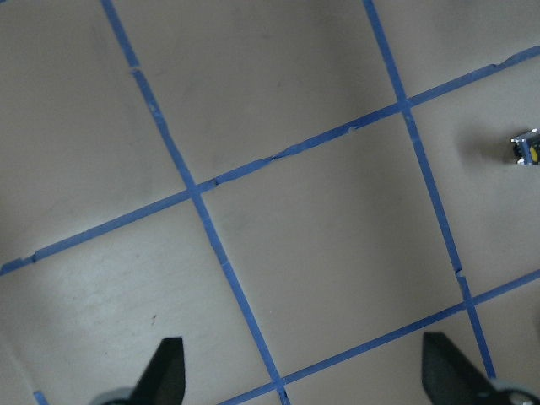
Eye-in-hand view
tool tip to the dark block near <526, 149> along axis (metres): 0.262
left or right from the gripper to the dark block near <526, 149>: right
vertical error from the gripper axis to the dark block near <526, 149>, wrist view (metres; count up as positive): +0.085
